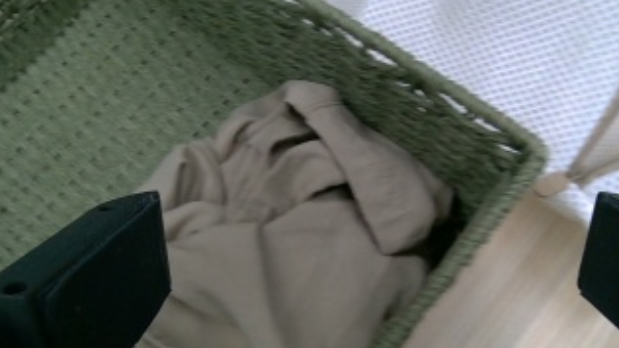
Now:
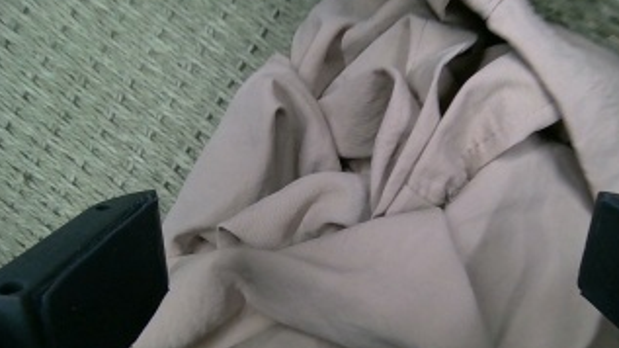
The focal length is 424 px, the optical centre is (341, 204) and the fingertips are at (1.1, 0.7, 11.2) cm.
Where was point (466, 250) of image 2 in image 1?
[272, 251]
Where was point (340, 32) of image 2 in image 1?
[245, 125]
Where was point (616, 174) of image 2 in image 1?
[389, 220]
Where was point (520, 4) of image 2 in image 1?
[331, 113]
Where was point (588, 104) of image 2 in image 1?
[366, 173]
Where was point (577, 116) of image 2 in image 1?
[356, 179]
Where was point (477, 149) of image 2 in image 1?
[296, 195]
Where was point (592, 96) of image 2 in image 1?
[370, 169]
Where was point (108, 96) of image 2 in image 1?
[82, 156]
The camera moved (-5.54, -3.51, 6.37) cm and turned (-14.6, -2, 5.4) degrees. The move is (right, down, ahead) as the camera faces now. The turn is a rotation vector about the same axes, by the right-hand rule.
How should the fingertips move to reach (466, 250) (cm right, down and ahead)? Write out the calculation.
Match in image 1: (272, 251)
Lens distortion: small
Corrected for the turn = (272, 251) rotated by (14.6, 2, -5.4) degrees = (287, 148)
Disparity in x = 287 − 466 = -179 px
Pixels from centre = 287 − 341 = -54 px
Depth = (focal length × move right − pixels from centre × move ahead) / disparity = (424 × (-5.54) − (-54) × 6.37) / (-179) = (-2348.96 − (-343.98)) / (-179) = -2004.98 / (-179) = 11.2 cm
Right of the camera = (x − centre x) × depth / focal length = (466 − 341) × 11.2 / 424 = 3.3 cm
Down from the camera = (y − centre y) × depth / focal length = (250 − 204) × 11.2 / 424 = 1.2 cm
From the fingertips = (right, down, depth) − fingertips = (3.3, 1.2, 11.2) − (1.1, 0.7, 11.2) = (2.2, 0.5, 0.0) cm
Would the fingertips close on that exact spot? maybe
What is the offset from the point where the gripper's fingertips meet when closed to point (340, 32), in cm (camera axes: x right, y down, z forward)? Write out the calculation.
Match in image 1: (245, 125)
Lens distortion: small
Corrected for the turn = (245, 125) rotated by (14.6, 2, -5.4) degrees = (240, 16)
Disparity in x = 240 − 340 = -100 px
Pixels from centre = 240 − 341 = -101 px
Depth = (focal length × move right − pixels from centre × move ahead) / disparity = (424 × (-5.54) − (-101) × 6.37) / (-100) = (-2348.96 − (-643.37)) / (-100) = -1705.59 / (-100) = 17.1 cm
Right of the camera = (x − centre x) × depth / focal length = (340 − 341) × 17.1 / 424 = 0.0 cm
Down from the camera = (y − centre y) × depth / focal length = (32 − 204) × 17.1 / 424 = -6.9 cm
From the fingertips = (right, down, depth) − fingertips = (0.0, -6.9, 17.1) − (1.1, 0.7, 11.2) = (-1.1, -7.6, 5.9) cm
Would the fingertips close on that exact spot? no
